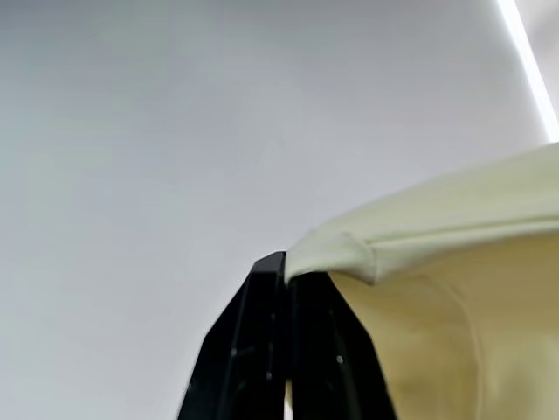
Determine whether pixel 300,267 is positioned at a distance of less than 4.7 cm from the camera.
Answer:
Nope.
